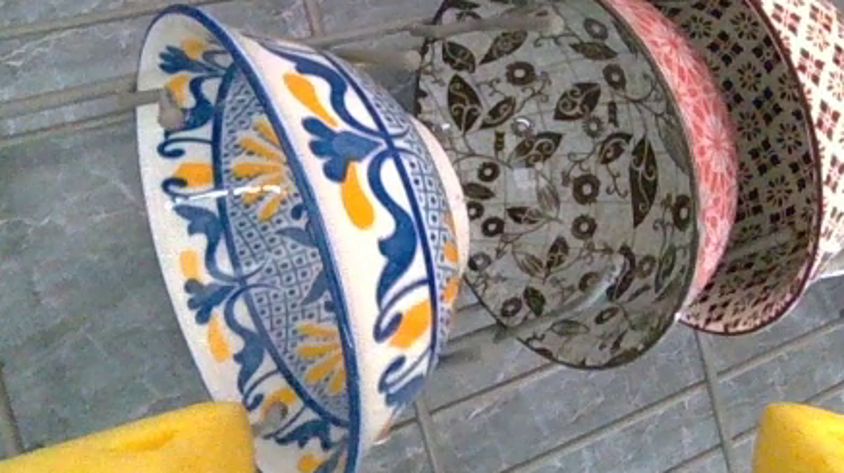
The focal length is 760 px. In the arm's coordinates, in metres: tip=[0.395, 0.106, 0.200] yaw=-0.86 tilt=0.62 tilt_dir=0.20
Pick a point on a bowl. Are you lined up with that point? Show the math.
Bowl: at (344, 273)
Spot straight below the gripper: (403, 354)
Gap right in the picture ≈ -0.013 m
Gap up in the picture ≈ 0.017 m
Picture right, in the arm's axes = (cos(yaw), sin(yaw)) = (cos(-0.86), sin(-0.86)) = (0.652, -0.758)
Picture up, in the arm's axes = (-sin(yaw), cos(yaw)) = (0.758, 0.652)
Move = gap right * picture right + gap up * picture up = -0.013 * (0.652, -0.758) + 0.017 * (0.758, 0.652) = (0.004, 0.021) m
Goal = tip + move = (0.395, 0.106) + (0.004, 0.021) = (0.399, 0.127) m
Length of the move = sqrt(0.004^2 + 0.021^2) = 0.021 m
Lined up (within 0.02 m)? 0.021 >= 0.02, so no
